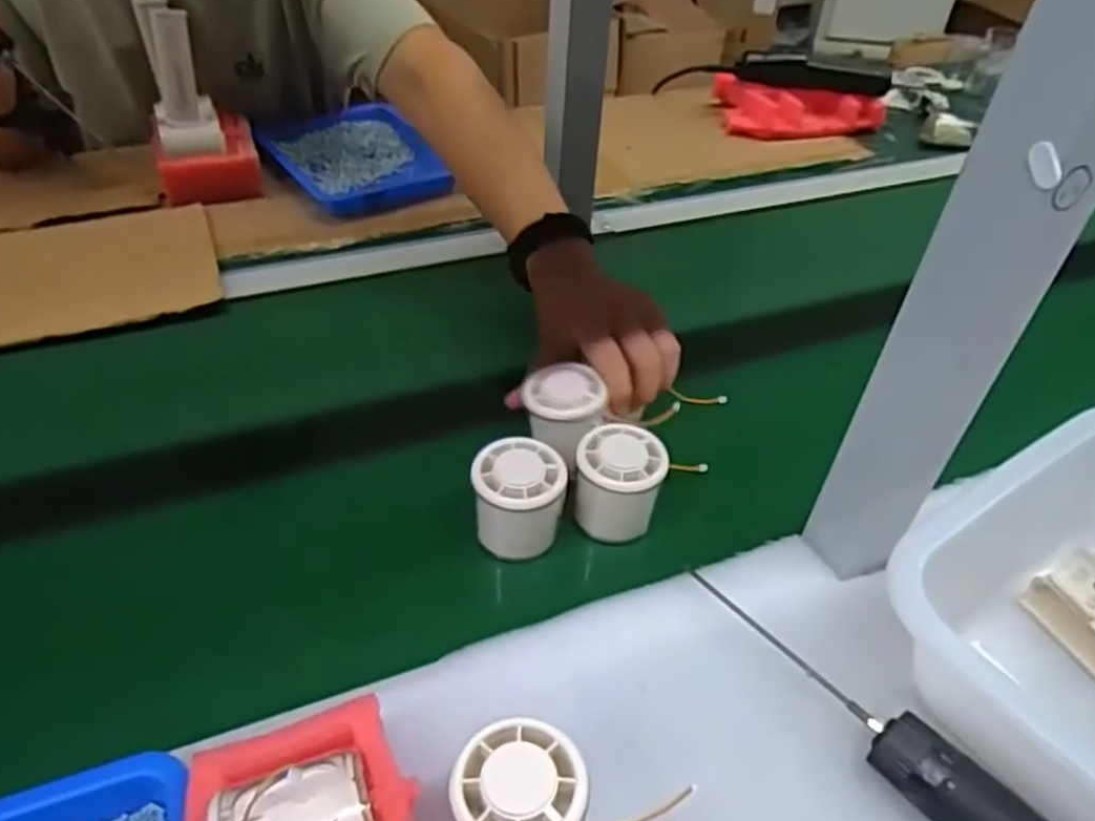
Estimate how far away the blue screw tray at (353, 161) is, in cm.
86.9
